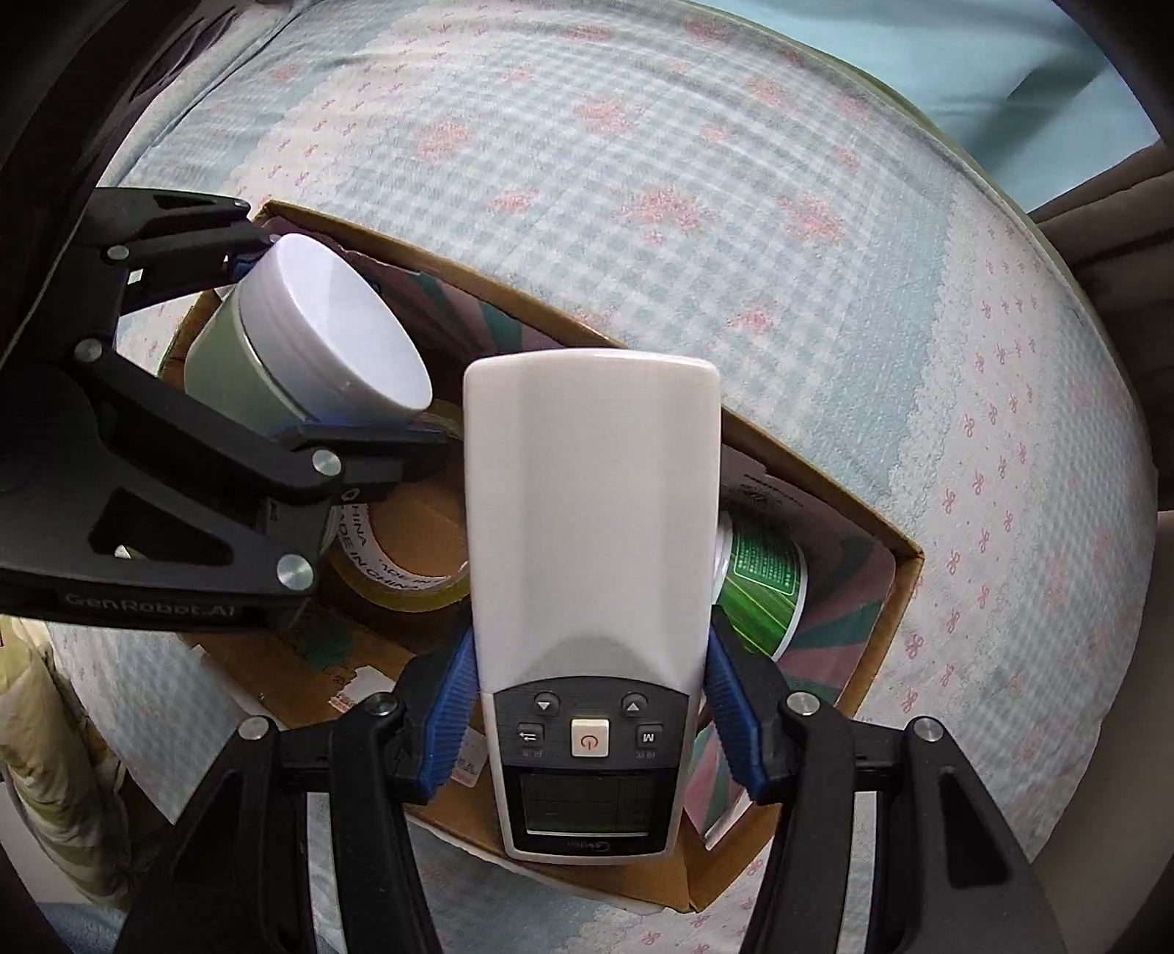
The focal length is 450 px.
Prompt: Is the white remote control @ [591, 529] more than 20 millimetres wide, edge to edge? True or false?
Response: true

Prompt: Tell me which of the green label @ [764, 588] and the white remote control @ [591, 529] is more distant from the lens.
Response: green label

